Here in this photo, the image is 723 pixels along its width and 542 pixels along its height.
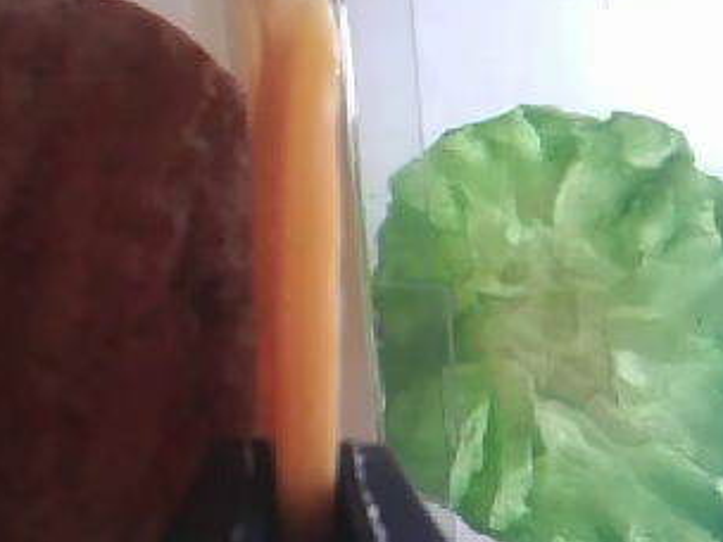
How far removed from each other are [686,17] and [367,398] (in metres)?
0.283

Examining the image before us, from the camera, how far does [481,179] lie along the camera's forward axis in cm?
28.6

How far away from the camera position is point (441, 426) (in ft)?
0.991

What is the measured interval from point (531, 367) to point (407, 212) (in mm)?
49

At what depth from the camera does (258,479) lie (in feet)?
0.350

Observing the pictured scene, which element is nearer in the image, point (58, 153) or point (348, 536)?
point (348, 536)

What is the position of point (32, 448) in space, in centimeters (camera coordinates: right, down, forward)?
(-4.4, 2.4, 15.4)

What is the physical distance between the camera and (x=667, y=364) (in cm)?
27.8

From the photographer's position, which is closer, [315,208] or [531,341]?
[315,208]

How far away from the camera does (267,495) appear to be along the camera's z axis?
0.104 m

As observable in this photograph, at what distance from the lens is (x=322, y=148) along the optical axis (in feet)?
0.341

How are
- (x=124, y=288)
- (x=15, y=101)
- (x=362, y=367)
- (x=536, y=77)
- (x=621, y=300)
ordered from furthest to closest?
(x=536, y=77)
(x=621, y=300)
(x=362, y=367)
(x=124, y=288)
(x=15, y=101)

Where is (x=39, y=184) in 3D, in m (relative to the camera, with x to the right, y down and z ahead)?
(-0.042, -0.011, 0.150)

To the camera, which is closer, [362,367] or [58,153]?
[58,153]

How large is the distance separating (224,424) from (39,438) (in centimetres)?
3.8

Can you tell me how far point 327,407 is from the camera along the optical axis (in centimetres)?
10.5

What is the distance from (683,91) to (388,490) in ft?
1.327

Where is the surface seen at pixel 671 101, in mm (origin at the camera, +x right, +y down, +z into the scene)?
(122, -67, 466)

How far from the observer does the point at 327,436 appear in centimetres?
10.5

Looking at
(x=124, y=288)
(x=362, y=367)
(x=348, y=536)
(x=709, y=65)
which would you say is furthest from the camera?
(x=709, y=65)

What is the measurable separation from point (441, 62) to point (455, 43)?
1.0 centimetres

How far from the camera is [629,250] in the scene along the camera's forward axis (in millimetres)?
273

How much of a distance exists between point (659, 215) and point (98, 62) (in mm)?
153
